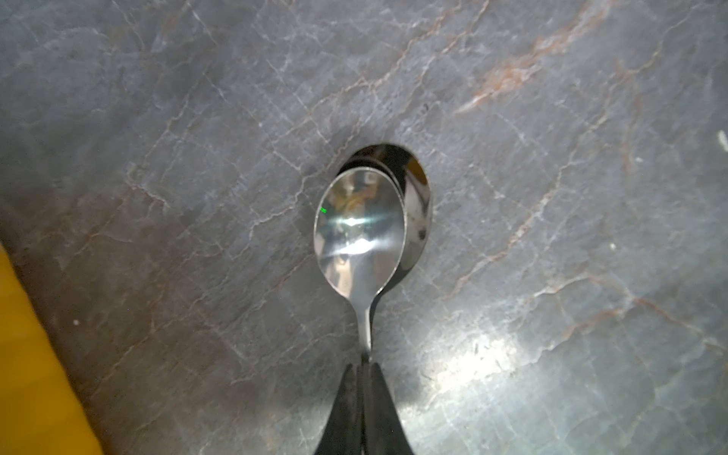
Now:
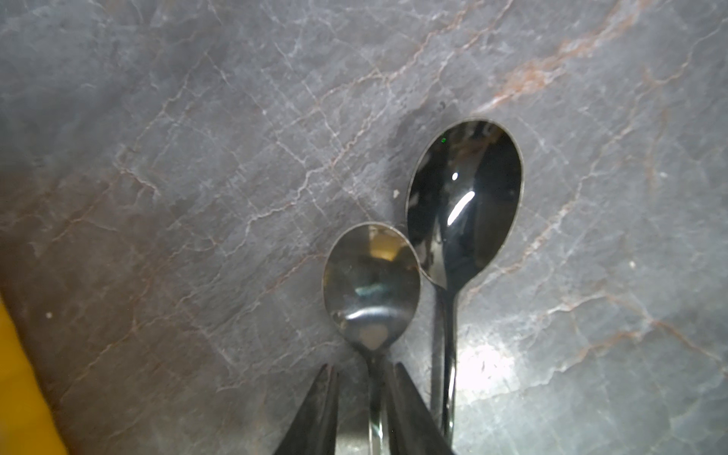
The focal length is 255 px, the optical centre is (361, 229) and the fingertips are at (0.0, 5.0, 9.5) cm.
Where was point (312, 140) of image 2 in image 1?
[306, 147]
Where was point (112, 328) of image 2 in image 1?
[133, 331]
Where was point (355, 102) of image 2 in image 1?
[344, 110]
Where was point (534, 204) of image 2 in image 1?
[517, 195]
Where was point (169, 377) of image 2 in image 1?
[187, 373]
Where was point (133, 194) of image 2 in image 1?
[145, 207]
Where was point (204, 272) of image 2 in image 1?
[213, 275]
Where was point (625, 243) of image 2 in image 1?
[605, 227]
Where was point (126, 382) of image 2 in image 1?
[149, 379]
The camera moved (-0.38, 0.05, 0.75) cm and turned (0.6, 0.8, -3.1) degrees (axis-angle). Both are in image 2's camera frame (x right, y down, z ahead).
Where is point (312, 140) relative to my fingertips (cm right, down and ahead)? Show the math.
Match in image 1: (306, 147)
Lens distortion: small
With the camera's turn undone = (306, 147) rotated by (-0.6, -0.8, 3.1) degrees = (307, 147)
Shift in y = 147 - 140 = 7 px, too small to triangulate
Estimated depth ≈ 9.8 cm
Right of the camera ≈ -1.9 cm
Down from the camera ≈ -3.2 cm
Offset = (right, down, depth) - fingertips = (-1.9, -3.2, 9.8) - (0.0, 5.0, 9.5) = (-1.9, -8.2, 0.3) cm
Would the fingertips close on that exact spot? no
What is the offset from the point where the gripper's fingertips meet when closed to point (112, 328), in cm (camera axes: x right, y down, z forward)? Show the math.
Match in image 1: (133, 331)
Lens distortion: small
With the camera's turn undone = (133, 331) rotated by (-0.6, -0.8, 3.1) degrees = (120, 323)
Shift in x = 120 - 112 = 8 px, too small to triangulate
Estimated depth ≈ 9.6 cm
Right of the camera ≈ -9.4 cm
Down from the camera ≈ 3.5 cm
Offset = (right, down, depth) - fingertips = (-9.4, 3.5, 9.6) - (0.0, 5.0, 9.5) = (-9.4, -1.5, 0.1) cm
Would the fingertips close on that exact spot? no
